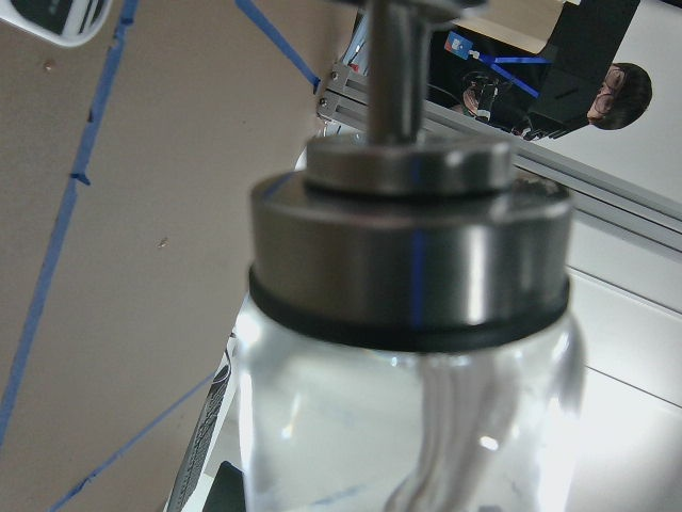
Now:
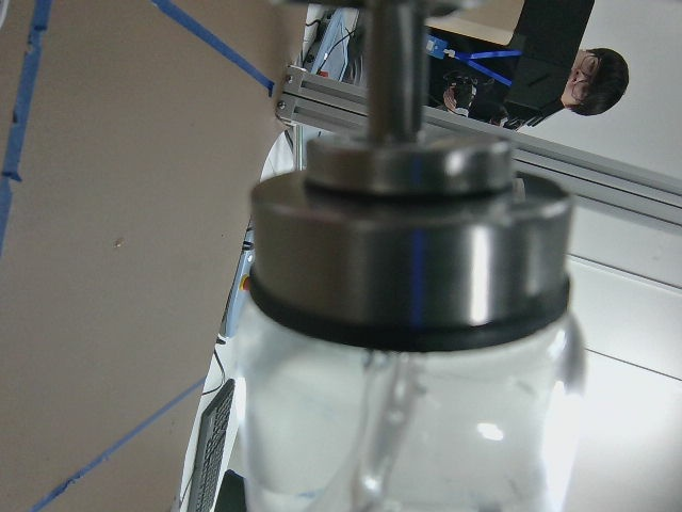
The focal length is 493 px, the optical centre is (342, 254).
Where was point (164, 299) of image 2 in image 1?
[193, 297]
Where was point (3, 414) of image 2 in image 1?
[37, 419]
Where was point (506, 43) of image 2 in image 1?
[537, 51]
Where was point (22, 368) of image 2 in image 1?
[61, 372]
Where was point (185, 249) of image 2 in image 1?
[219, 246]
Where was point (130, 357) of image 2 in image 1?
[156, 356]
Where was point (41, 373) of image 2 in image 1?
[76, 376]
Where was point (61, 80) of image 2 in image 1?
[137, 77]
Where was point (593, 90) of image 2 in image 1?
[616, 104]
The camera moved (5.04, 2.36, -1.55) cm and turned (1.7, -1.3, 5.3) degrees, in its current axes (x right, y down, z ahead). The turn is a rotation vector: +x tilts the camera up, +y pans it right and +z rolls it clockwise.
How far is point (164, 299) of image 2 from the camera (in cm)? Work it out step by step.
In image 1: (193, 297)
Lens distortion: small
Without the rotation = (193, 297) rotated by (-1.7, 1.3, -5.3) degrees = (210, 324)
Parallax in x = 210 - 164 = 46 px
Pixels from centre = 210 - 342 = -132 px
Depth = (focal length * move right - pixels from centre * move ahead) / parallax = (493 * 5.04 - (-132) * (-1.55)) / 46 = (2484.72 - 204.6) / 46 = 2280.12 / 46 = 49.6 cm
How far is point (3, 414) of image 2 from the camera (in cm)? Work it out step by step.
In image 1: (37, 419)
Lens distortion: small
Without the rotation = (37, 419) rotated by (-1.7, 1.3, -5.3) degrees = (66, 460)
Parallax in x = 66 - 3 = 63 px
Pixels from centre = 66 - 342 = -276 px
Depth = (focal length * move right - pixels from centre * move ahead) / parallax = (493 * 5.04 - (-276) * (-1.55)) / 63 = (2484.72 - 427.8) / 63 = 2056.92 / 63 = 32.6 cm
